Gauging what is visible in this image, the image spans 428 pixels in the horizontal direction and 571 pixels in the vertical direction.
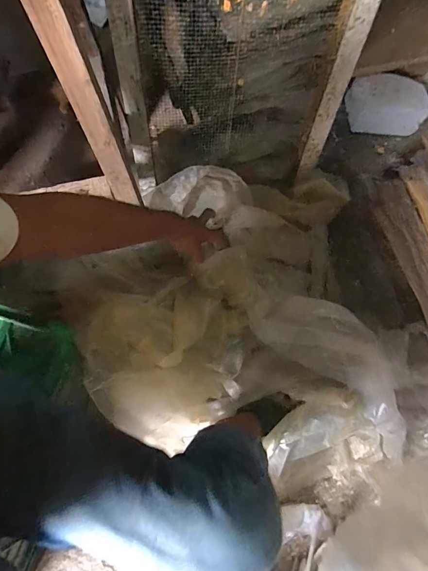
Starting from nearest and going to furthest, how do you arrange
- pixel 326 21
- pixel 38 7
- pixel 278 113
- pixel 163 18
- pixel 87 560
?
1. pixel 38 7
2. pixel 163 18
3. pixel 87 560
4. pixel 326 21
5. pixel 278 113

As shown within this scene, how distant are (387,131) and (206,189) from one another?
665 mm

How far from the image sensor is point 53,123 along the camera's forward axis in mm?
943

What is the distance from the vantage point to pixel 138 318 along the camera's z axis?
69.9 cm

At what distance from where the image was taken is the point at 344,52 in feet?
2.255

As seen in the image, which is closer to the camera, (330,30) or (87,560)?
(87,560)

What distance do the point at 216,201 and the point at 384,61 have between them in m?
0.727

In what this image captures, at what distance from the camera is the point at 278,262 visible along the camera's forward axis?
83.7 cm

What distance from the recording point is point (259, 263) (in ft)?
2.720

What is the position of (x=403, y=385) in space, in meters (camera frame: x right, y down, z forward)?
(0.435, 0.235, 0.853)

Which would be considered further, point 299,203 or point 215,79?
point 299,203

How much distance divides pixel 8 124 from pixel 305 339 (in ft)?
2.871

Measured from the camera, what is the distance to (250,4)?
614mm

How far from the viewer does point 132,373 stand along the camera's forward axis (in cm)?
71.6

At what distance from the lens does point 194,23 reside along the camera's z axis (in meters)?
0.625

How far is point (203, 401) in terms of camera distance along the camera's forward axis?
72.3cm

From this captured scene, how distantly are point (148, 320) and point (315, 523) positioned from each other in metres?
0.547

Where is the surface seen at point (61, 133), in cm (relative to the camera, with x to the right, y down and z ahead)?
(-42.4, -41.4, 99.4)

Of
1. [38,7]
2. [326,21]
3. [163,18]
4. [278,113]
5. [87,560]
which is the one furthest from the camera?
[278,113]

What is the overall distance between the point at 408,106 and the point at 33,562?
57.27 inches

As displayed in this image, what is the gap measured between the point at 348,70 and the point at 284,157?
1.063 ft

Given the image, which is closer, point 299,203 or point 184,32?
point 184,32

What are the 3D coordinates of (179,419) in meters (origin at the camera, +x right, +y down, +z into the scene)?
(-0.069, 0.264, 0.690)
